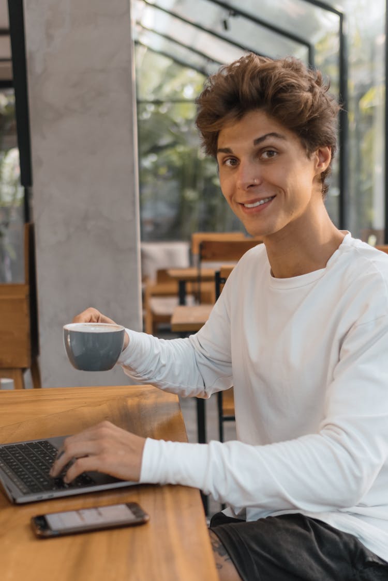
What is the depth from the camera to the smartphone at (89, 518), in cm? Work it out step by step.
Edges: (32, 528), (144, 512)
Physical span parallel to the image plane: about 12.7 cm
Span in the image = sqrt((144 - 32)^2 + (528 - 512)^2) = 113 px
Focal length: about 700 px
Depth = focal length * physical span / span in the image = 700 * 12.7 / 113 = 78.7 cm
